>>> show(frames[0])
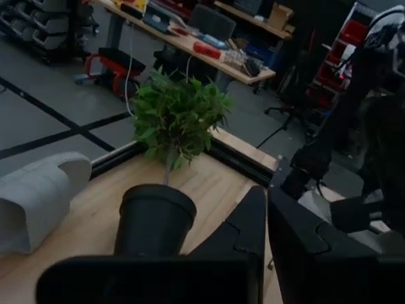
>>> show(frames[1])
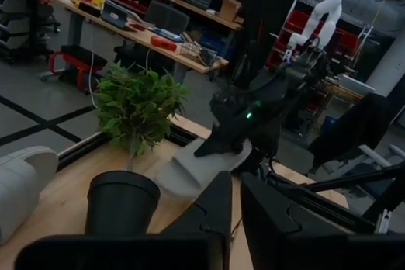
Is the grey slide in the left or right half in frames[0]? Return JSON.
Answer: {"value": "left"}
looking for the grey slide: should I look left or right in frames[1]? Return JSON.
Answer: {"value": "left"}
